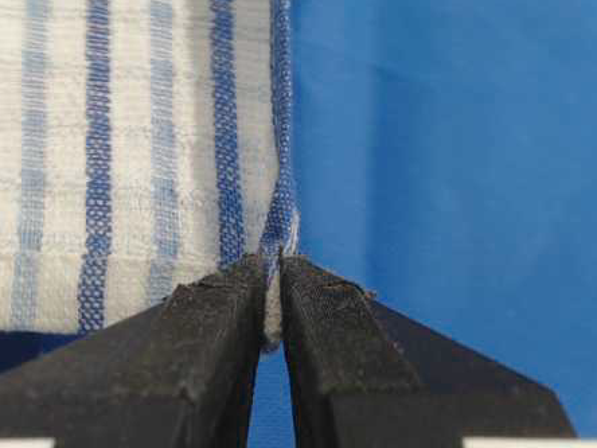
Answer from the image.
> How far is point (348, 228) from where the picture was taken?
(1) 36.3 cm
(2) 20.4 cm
2
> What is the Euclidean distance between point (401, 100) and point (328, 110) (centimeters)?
1.9 cm
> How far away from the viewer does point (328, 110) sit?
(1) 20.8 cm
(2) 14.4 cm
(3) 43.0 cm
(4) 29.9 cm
1
